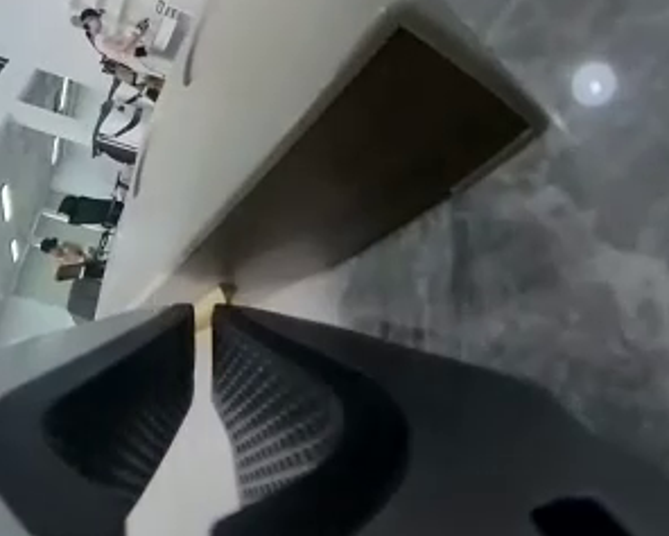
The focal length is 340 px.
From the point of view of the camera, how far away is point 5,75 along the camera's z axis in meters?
2.577

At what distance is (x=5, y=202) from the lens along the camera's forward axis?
11.667 ft

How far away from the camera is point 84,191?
222.28 inches

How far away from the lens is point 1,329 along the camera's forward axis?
15.535ft

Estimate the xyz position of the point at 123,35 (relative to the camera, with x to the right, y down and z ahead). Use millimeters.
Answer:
(-2404, -2675, 2834)

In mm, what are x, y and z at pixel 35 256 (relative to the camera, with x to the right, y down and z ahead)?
(-5829, 241, 5299)

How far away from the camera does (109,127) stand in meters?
3.022

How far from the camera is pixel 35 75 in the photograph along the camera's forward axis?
2977 mm

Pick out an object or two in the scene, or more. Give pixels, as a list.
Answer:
- box (252, 71)

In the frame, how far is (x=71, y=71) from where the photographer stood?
306.1 centimetres

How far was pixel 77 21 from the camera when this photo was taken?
2.458 meters
